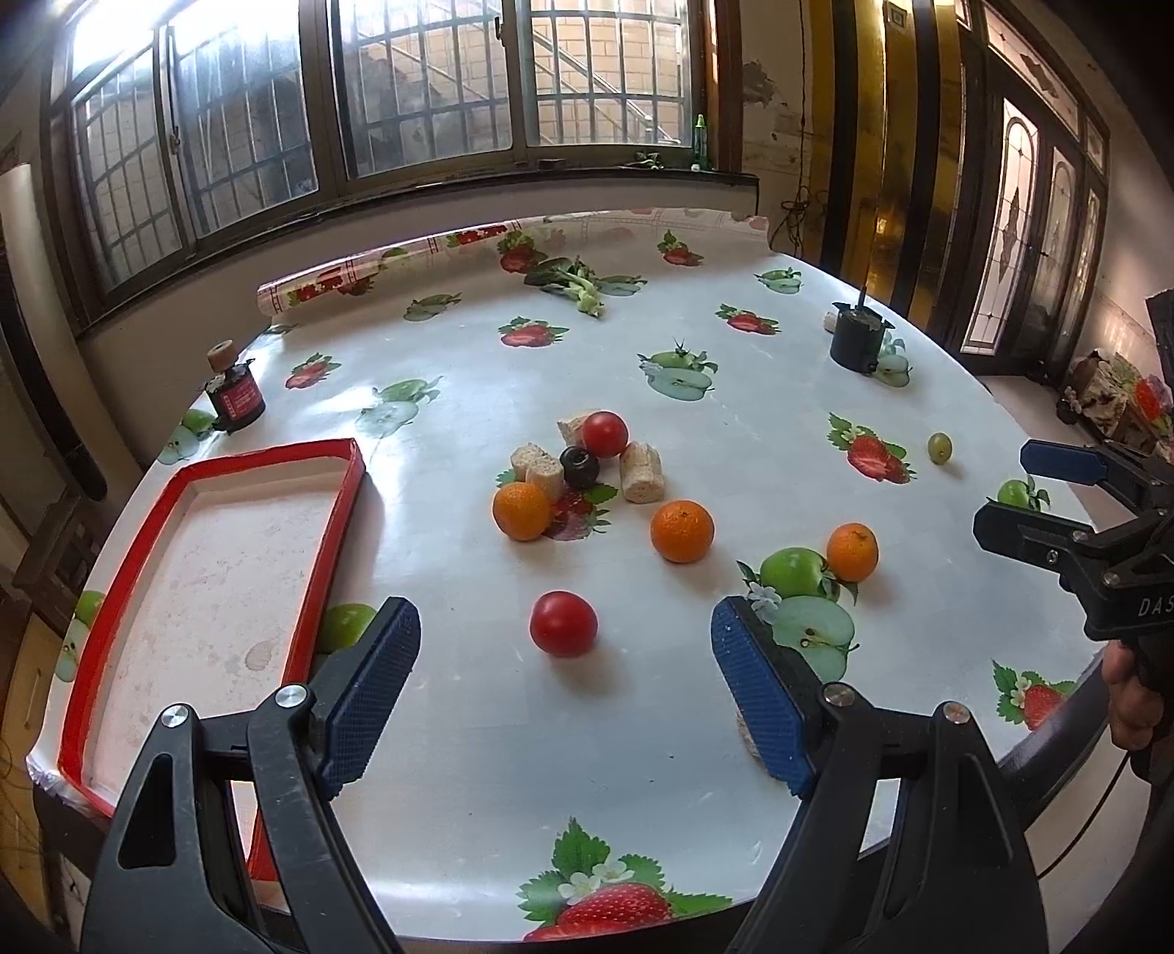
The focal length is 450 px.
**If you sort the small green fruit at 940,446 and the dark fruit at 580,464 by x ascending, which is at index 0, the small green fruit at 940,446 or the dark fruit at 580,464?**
The dark fruit

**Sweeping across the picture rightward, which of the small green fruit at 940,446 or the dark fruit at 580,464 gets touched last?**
The small green fruit

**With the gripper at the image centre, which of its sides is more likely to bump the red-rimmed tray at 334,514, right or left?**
Left

